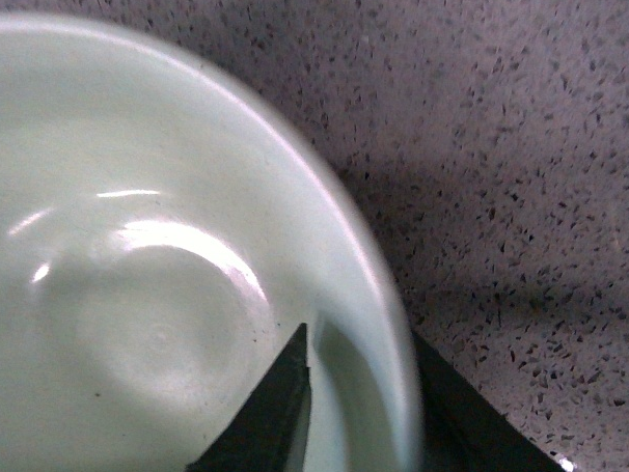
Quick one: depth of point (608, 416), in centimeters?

10.9 cm.

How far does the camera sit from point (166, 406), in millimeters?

117 mm.

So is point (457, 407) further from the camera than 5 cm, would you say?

Yes.

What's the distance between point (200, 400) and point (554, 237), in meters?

0.108 m.

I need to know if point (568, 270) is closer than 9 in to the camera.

Yes.

